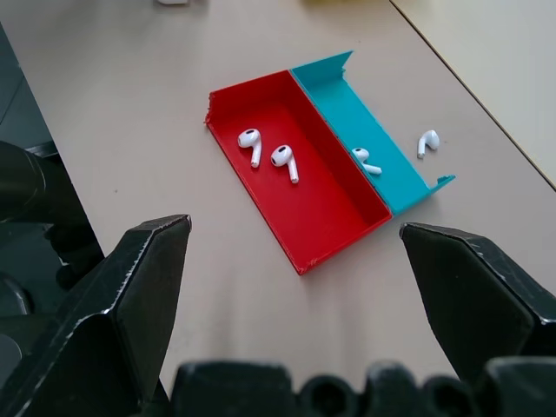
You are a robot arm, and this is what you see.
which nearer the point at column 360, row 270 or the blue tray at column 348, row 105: point at column 360, row 270
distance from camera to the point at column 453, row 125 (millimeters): 345
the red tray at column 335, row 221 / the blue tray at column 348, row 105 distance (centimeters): 12
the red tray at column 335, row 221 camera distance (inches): 10
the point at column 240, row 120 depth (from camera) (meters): 0.29
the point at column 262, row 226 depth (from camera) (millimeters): 253
